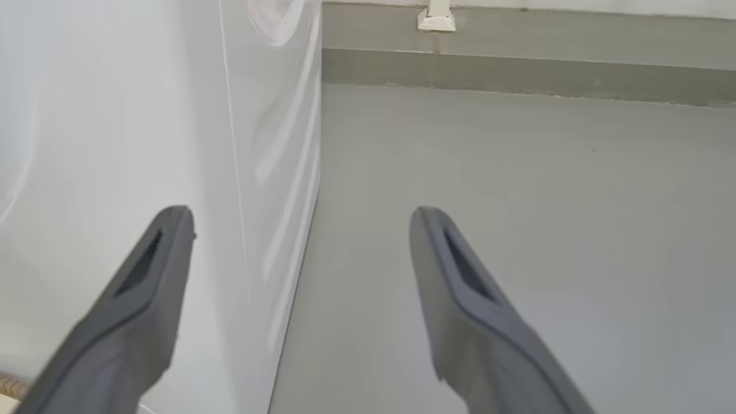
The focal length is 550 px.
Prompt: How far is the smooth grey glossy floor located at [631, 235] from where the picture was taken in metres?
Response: Around 0.81 m

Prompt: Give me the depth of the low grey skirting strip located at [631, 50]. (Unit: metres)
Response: Around 1.12 m

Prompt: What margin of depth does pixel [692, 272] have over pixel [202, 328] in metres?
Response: Around 0.42 m

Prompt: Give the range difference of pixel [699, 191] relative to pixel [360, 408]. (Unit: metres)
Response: Around 0.33 m

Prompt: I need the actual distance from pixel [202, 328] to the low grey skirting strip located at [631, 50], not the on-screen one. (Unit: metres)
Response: Around 1.05 m

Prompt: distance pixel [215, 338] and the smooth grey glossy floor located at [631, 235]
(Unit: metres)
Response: Around 0.64 m

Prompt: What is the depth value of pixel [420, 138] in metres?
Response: Around 0.97 m

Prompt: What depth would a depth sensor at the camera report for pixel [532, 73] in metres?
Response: Around 1.09 m

